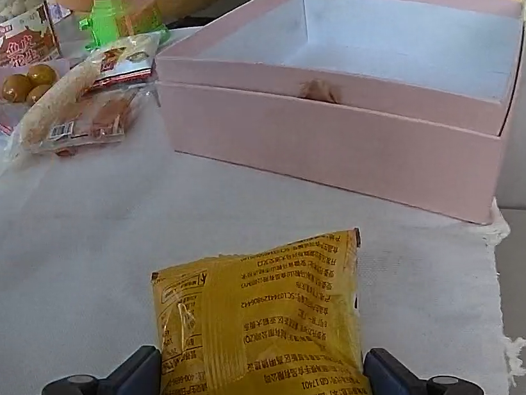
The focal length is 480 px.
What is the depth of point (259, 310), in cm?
12.8
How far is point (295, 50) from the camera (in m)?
0.391
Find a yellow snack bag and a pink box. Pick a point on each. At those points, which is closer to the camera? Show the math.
Yellow snack bag: at (259, 332), depth ~ 12.3 cm
Pink box: at (384, 89), depth ~ 20.3 cm
Comparison: 12.3 < 20.3
Closer: yellow snack bag
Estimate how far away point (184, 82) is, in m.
0.262
